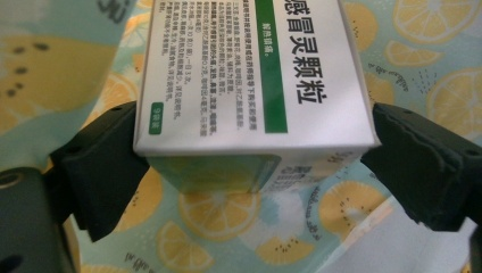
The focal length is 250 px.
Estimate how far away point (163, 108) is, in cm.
7.5
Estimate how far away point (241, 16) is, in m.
0.086
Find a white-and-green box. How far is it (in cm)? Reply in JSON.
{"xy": [254, 123], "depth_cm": 7.3}
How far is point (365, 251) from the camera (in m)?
0.147
